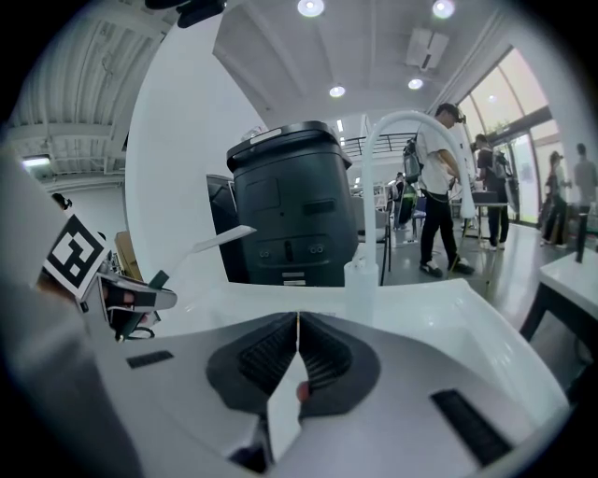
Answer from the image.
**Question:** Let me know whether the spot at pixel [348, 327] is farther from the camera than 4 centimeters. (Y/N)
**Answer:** Y

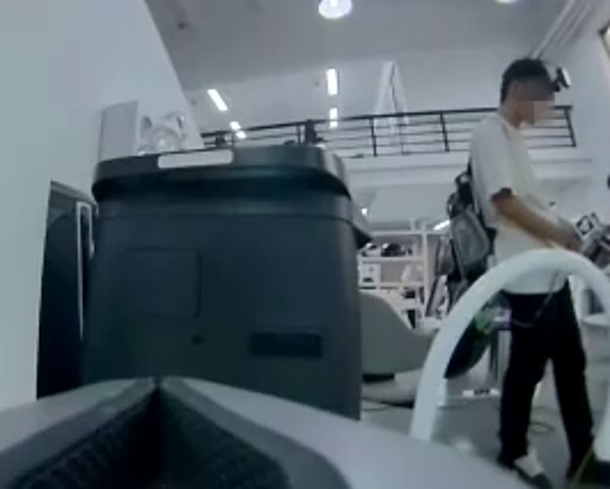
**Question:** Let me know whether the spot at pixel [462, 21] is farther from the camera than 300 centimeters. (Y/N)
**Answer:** Y

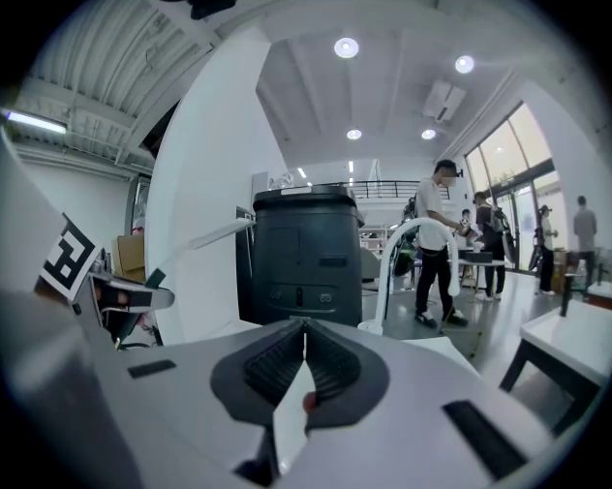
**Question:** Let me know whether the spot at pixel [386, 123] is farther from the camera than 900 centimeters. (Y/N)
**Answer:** N

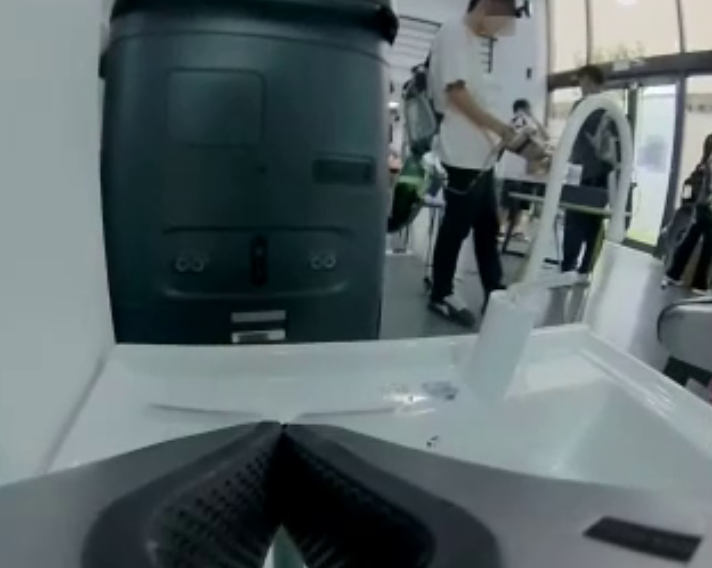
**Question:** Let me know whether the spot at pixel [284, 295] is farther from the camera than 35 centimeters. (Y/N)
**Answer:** Y

